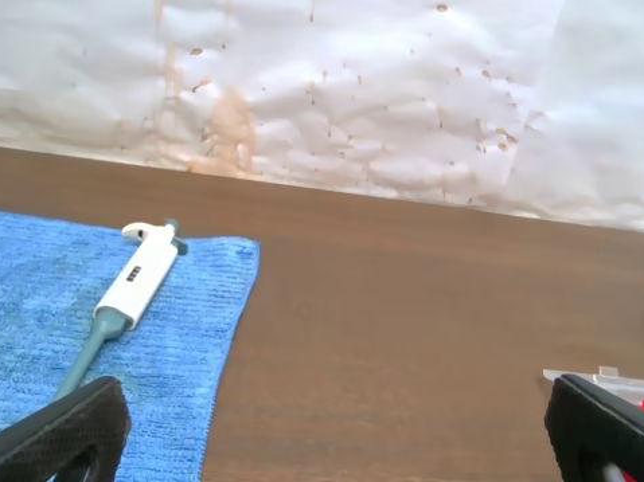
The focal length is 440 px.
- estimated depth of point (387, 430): 28.8 cm
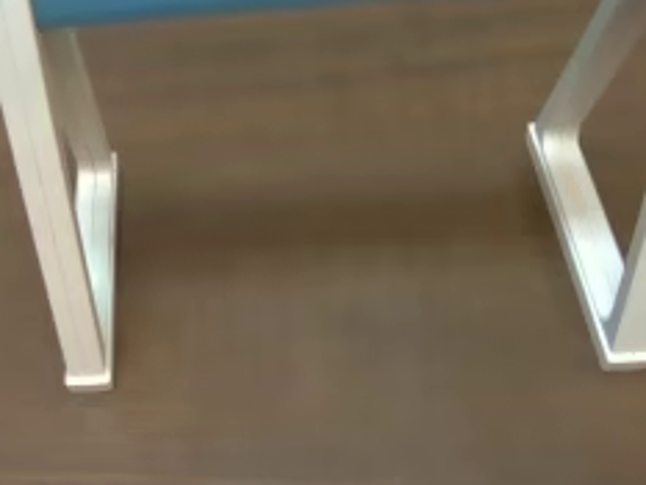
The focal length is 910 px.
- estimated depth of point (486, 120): 61.9 cm
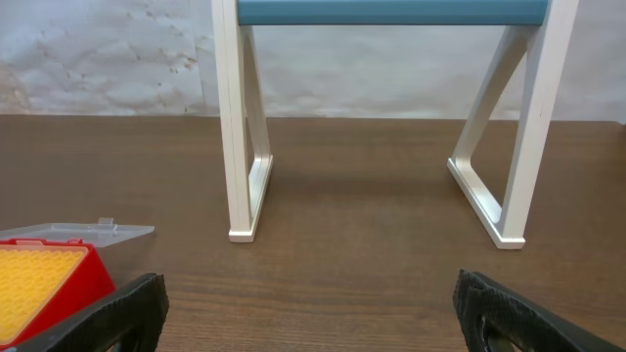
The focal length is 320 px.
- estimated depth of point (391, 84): 59.0 cm
